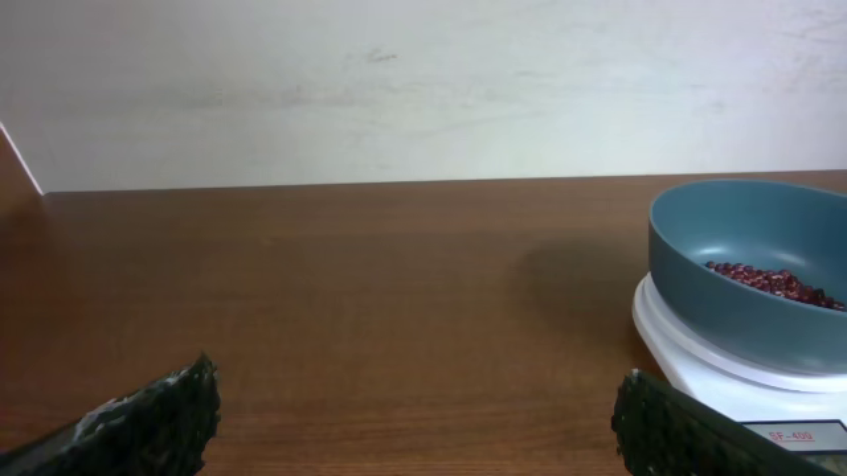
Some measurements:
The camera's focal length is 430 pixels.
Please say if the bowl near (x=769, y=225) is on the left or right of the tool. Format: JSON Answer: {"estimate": "right"}
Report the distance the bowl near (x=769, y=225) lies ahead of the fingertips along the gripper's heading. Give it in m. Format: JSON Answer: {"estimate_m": 0.243}
